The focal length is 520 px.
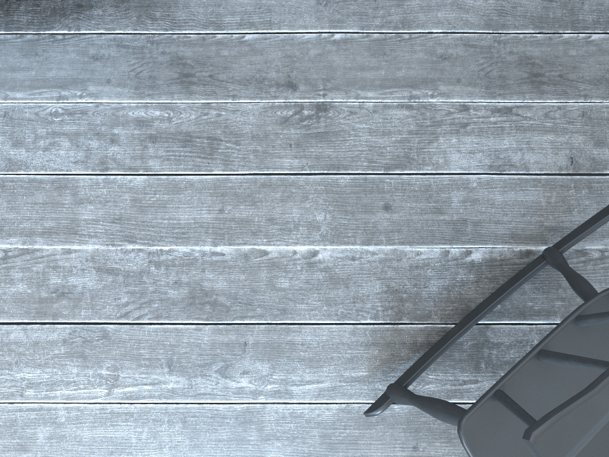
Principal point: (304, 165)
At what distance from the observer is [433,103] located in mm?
1256

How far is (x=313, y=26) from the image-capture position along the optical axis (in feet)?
4.20

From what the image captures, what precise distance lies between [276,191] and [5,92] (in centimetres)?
70

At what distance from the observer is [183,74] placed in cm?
126

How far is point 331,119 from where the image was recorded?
4.11ft

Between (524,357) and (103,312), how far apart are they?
0.89 m

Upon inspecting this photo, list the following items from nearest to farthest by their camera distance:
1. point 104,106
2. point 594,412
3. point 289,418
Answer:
1. point 594,412
2. point 289,418
3. point 104,106

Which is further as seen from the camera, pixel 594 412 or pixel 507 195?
pixel 507 195

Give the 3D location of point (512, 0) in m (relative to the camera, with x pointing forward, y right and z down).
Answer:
(1.29, 0.51, -0.41)

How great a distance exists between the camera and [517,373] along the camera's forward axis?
2.70 ft

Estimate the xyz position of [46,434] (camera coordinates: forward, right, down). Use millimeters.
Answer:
(1168, -576, 598)

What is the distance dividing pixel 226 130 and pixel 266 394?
24.0 inches

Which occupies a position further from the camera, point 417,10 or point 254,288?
point 417,10

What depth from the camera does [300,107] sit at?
4.12 feet

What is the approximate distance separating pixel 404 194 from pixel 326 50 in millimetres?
394

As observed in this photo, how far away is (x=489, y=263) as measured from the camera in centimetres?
121

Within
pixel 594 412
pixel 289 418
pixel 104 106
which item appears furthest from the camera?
pixel 104 106

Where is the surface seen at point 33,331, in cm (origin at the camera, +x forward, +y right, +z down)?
(119, -62, 38)

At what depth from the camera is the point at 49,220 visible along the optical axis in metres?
1.22

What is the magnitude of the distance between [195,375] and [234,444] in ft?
0.57

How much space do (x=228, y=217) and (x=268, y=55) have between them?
15.9 inches

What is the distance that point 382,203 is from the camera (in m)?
1.23
